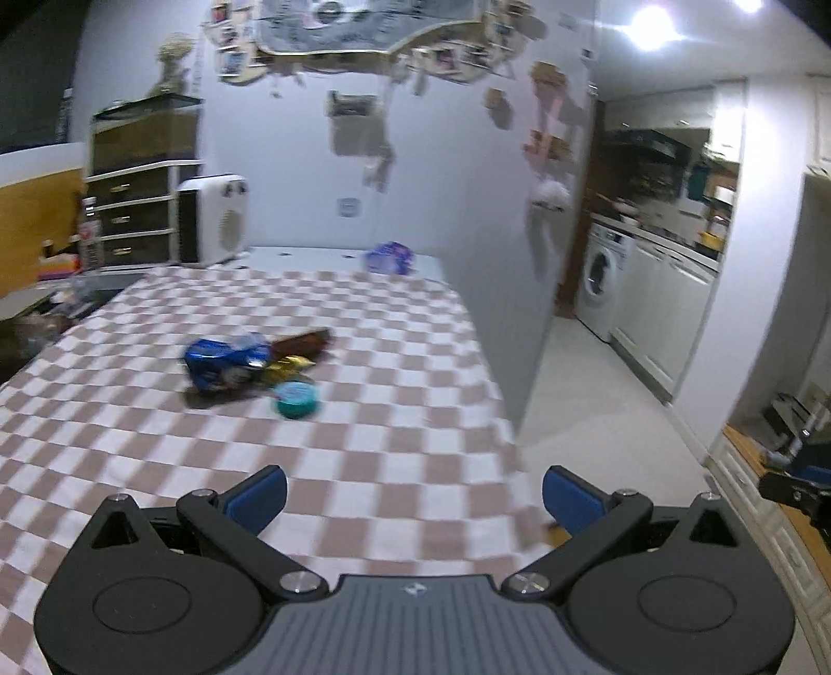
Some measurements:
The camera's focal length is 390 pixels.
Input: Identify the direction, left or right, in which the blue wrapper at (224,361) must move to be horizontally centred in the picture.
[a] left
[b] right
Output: [b] right
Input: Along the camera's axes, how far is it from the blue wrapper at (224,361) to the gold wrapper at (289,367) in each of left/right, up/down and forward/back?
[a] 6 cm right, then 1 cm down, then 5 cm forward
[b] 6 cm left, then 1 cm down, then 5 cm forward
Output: [a] 6 cm right, then 1 cm down, then 5 cm forward
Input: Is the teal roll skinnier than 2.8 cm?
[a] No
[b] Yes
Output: [a] No
